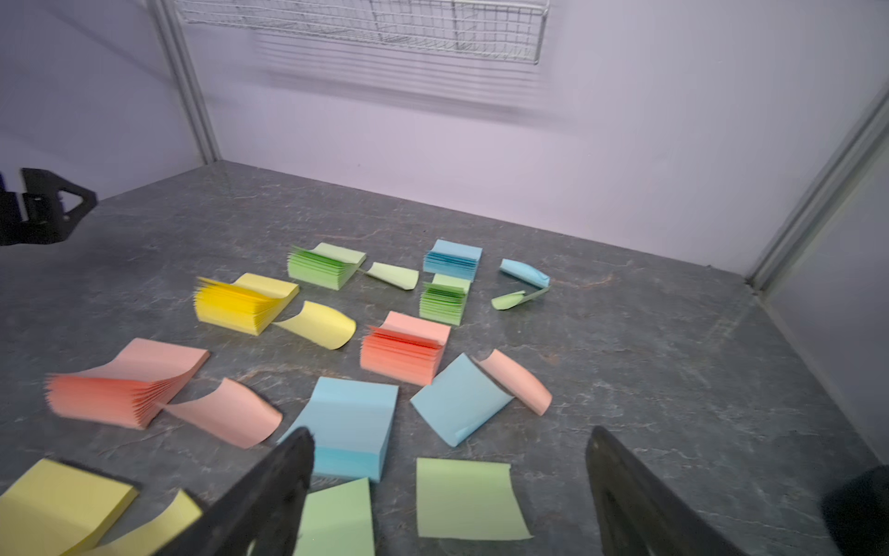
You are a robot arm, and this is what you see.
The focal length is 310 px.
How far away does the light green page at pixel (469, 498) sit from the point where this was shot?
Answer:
0.241 metres.
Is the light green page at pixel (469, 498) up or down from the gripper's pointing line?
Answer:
Down.
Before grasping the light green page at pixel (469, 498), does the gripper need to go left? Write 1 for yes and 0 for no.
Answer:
0
